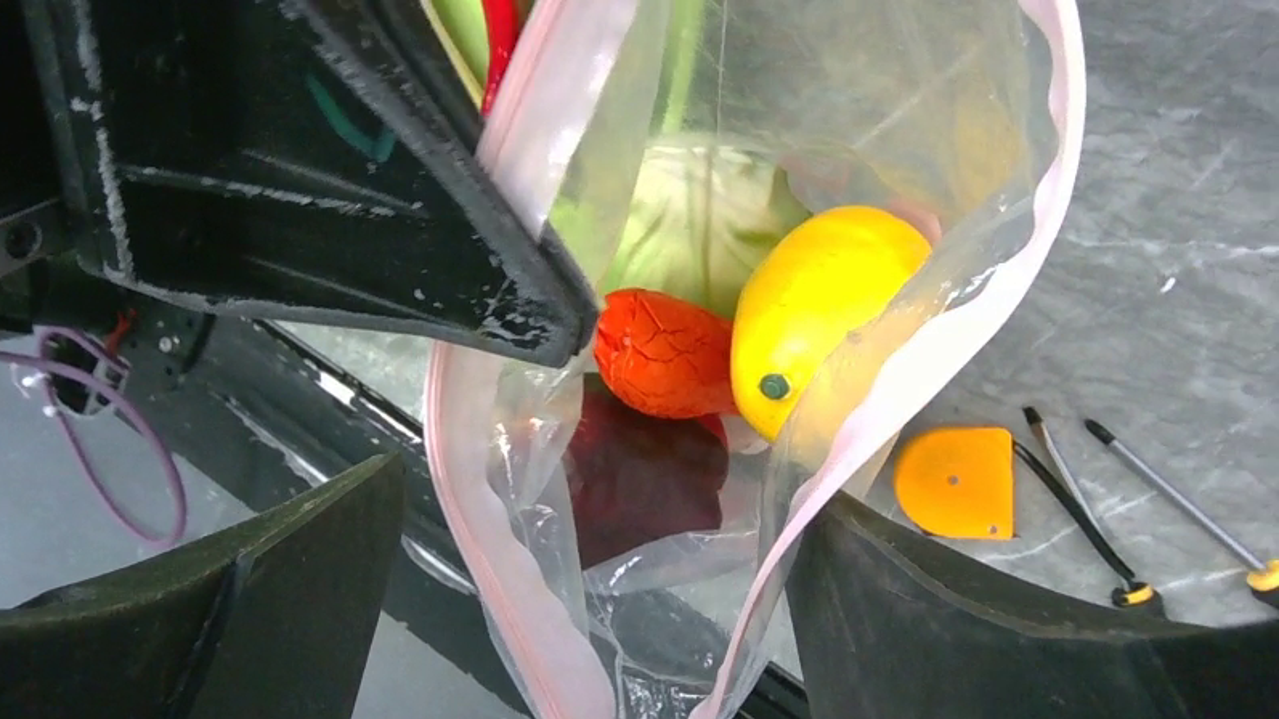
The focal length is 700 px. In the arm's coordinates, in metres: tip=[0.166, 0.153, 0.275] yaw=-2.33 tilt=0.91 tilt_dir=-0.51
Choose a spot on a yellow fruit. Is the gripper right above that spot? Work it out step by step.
Yellow fruit: pixel (836, 268)
Going straight down, the gripper lands at: (745, 415)
Error right in the image ≈ 0.052 m
Error up in the image ≈ 0.050 m
Image right, in the arm's axes = (cos(yaw), sin(yaw)) = (cos(-2.33), sin(-2.33)) = (-0.688, -0.725)
Image up, in the arm's axes = (-sin(yaw), cos(yaw)) = (0.725, -0.688)
Move = error right × image right + error up × image up = 0.052 × (-0.688, -0.725) + 0.050 × (0.725, -0.688) = (0.000, -0.072) m
Target = tip + move = (0.166, 0.153) + (0.000, -0.072) = (0.166, 0.081) m
Length of the move = √(0.000² + (-0.072)²) = 0.072 m
Lined up (within 0.02 m)? 0.072 ≥ 0.02, so no
